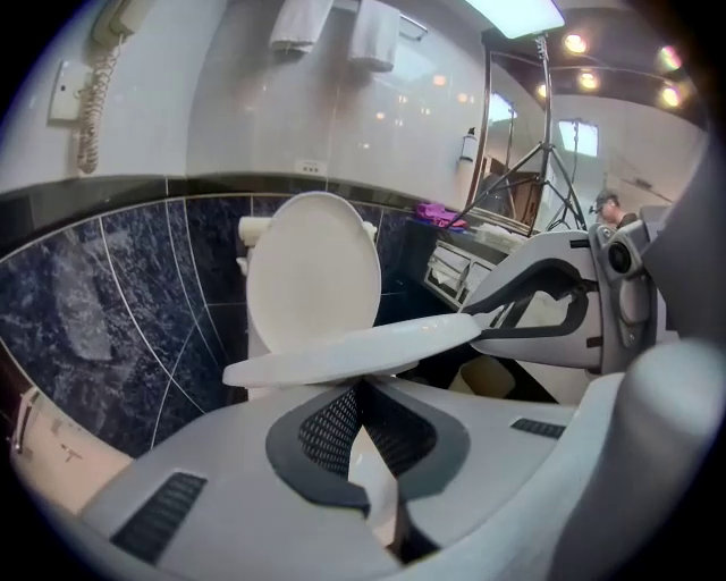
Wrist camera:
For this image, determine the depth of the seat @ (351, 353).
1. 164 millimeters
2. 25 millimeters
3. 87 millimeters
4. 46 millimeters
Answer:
3
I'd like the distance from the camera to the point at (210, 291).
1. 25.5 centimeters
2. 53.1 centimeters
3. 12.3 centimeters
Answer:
2
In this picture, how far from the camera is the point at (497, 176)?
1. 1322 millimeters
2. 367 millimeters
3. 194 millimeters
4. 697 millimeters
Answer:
4
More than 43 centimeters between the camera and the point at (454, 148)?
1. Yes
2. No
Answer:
1
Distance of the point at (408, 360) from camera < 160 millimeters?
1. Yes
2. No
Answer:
1
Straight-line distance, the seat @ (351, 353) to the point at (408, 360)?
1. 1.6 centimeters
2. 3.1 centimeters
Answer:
2
